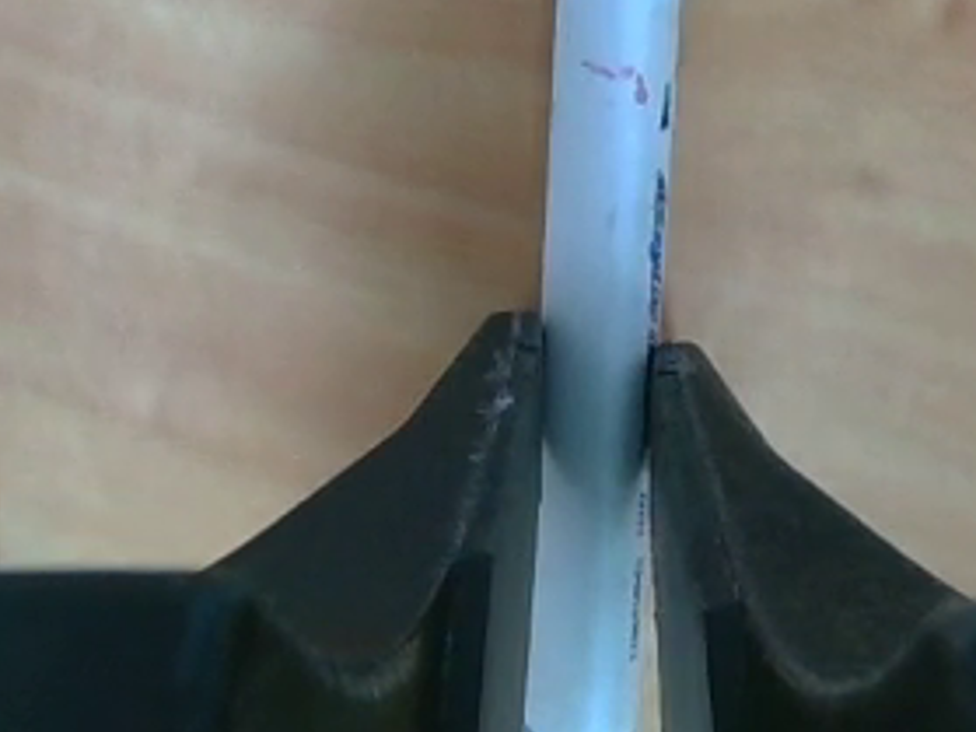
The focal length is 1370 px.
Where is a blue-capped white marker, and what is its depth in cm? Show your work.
Position in the image: (613, 113)
Endpoints: (547, 224), (666, 229)
Apparent size = √((666 − 547)² + (229 − 224)²) = 119 px
Real size ≈ 1.2 cm
Depth = focal length × real size ÷ apparent size = 1370 × 1.2 ÷ 119 = 13.8 cm
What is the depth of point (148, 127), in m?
0.143
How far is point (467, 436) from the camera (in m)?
0.108
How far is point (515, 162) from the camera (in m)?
0.148
